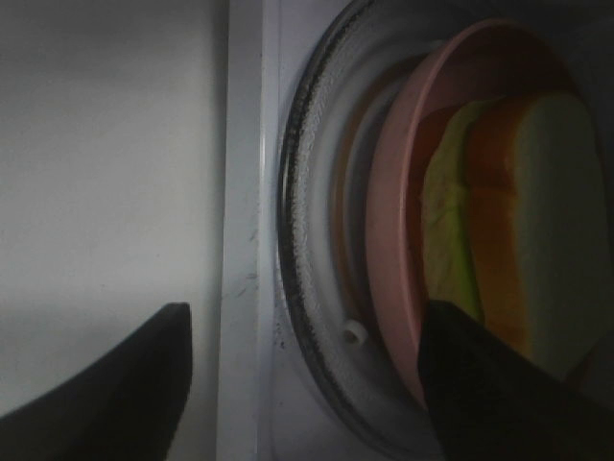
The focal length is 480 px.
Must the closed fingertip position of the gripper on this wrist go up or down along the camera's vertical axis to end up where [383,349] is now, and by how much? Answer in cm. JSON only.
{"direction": "down", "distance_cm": 3.1}

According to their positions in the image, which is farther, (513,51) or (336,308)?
(513,51)

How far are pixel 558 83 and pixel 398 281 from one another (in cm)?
19.1

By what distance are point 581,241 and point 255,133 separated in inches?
6.84

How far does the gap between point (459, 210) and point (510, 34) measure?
10.8 centimetres

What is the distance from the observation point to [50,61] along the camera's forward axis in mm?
190

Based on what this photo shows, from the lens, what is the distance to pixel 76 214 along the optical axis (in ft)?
0.64

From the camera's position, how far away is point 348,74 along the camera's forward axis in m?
0.22

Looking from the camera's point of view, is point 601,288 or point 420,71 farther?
point 601,288

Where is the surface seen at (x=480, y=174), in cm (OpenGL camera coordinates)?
(7.6, 1.7, -21.0)

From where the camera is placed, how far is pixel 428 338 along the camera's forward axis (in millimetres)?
117

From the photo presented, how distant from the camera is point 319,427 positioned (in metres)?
0.21

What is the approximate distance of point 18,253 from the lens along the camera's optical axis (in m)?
0.18

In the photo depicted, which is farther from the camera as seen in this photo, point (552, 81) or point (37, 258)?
point (552, 81)

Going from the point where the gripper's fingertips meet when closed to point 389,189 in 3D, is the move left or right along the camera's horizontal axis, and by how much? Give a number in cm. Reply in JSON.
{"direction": "right", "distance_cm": 3.2}

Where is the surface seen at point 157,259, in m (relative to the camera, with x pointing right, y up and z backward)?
(-0.066, -0.021, -0.214)

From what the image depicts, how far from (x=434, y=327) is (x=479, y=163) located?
4.66 inches

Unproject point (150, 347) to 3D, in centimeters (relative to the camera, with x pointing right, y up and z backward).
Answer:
(-3.0, -2.6, -9.2)

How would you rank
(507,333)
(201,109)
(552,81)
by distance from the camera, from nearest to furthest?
(507,333), (201,109), (552,81)

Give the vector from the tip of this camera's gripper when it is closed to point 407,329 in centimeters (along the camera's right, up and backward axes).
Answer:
(3.8, -1.4, -6.4)

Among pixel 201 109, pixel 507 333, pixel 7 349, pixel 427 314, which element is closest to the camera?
pixel 427 314

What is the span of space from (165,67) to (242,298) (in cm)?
11.1

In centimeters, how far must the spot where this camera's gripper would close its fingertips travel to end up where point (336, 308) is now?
9.2

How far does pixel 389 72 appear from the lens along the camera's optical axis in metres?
0.24

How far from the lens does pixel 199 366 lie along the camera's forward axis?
224 millimetres

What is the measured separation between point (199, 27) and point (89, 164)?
0.09 meters

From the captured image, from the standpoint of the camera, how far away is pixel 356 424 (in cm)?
20.8
